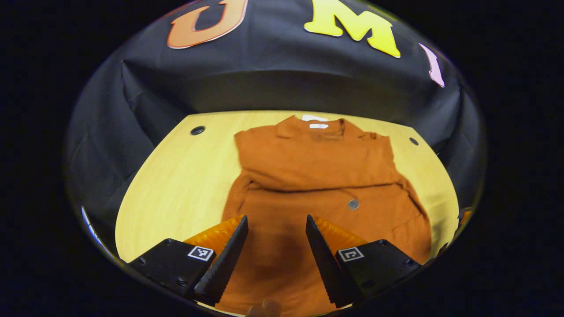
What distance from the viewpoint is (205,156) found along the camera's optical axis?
0.305 metres

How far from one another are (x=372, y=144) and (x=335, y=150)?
0.397 feet

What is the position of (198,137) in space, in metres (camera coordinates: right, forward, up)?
(-0.243, 0.359, 0.082)

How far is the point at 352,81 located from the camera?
12.48 inches

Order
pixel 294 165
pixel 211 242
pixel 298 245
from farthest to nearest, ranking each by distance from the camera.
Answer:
pixel 294 165
pixel 298 245
pixel 211 242

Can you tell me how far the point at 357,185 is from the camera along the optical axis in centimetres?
22.5

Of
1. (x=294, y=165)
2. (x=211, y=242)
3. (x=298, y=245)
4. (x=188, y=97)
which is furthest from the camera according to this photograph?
(x=188, y=97)

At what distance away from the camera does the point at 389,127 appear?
1.378 ft

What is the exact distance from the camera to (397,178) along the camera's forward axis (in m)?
0.228

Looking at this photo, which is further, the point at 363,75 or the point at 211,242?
the point at 363,75

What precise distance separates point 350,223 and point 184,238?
0.281 m

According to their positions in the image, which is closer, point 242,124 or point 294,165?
point 294,165

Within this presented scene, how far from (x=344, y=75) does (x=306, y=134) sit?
0.241 meters

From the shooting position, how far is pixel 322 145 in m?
0.296

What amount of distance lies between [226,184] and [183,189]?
0.328 feet

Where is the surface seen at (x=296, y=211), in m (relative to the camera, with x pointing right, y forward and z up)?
(0.025, 0.206, -0.089)

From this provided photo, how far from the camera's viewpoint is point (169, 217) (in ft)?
0.622

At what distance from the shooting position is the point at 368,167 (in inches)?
9.78

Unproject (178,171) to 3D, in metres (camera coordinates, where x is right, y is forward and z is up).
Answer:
(-0.244, 0.270, -0.027)

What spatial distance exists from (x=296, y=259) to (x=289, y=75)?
0.455m

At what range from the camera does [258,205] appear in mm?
215

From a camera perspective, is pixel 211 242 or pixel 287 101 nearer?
pixel 211 242

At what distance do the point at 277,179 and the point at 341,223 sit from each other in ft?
0.439
